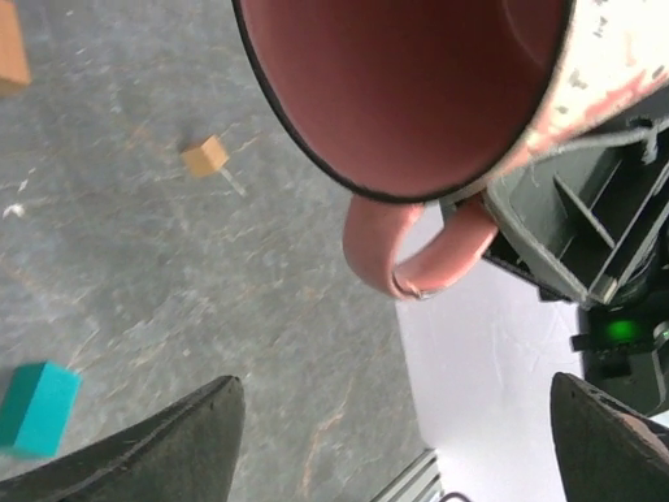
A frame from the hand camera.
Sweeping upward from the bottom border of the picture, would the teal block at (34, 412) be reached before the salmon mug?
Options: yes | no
yes
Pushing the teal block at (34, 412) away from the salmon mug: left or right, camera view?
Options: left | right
left
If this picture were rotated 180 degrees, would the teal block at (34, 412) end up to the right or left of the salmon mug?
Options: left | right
right
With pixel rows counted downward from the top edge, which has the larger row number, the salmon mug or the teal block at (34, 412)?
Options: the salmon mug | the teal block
the teal block
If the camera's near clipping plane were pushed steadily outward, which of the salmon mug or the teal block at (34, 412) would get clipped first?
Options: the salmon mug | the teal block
the salmon mug
